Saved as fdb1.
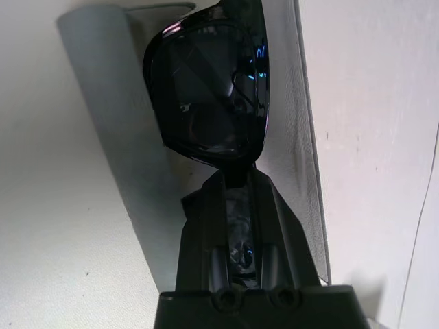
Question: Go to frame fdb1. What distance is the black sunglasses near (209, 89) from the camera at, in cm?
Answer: approximately 11.7 cm

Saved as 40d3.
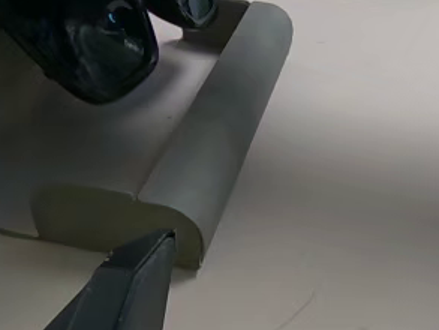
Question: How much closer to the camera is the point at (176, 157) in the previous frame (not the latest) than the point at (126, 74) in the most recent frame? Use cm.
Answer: 8.2 cm

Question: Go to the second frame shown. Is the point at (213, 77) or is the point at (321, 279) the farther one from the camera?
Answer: the point at (213, 77)

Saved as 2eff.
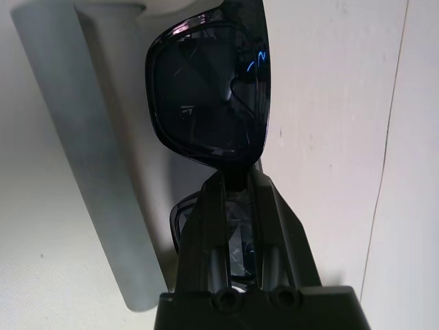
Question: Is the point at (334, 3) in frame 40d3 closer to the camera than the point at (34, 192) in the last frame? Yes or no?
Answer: no

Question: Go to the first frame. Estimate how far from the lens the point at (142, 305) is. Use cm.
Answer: approximately 14.9 cm

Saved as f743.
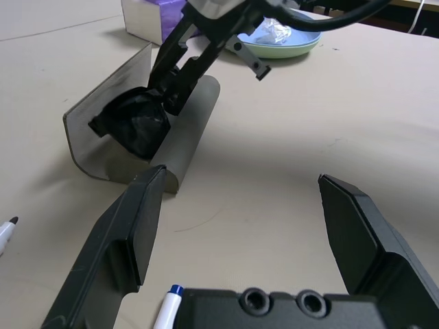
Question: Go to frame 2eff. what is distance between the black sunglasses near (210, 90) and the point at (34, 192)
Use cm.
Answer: approximately 9.7 cm

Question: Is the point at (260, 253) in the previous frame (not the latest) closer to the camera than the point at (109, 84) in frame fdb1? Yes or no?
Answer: yes

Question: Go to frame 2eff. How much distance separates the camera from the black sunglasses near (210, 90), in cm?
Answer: approximately 11.5 cm

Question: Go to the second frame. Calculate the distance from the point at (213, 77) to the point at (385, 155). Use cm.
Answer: approximately 7.8 cm

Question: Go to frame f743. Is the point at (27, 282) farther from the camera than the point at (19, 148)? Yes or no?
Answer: no

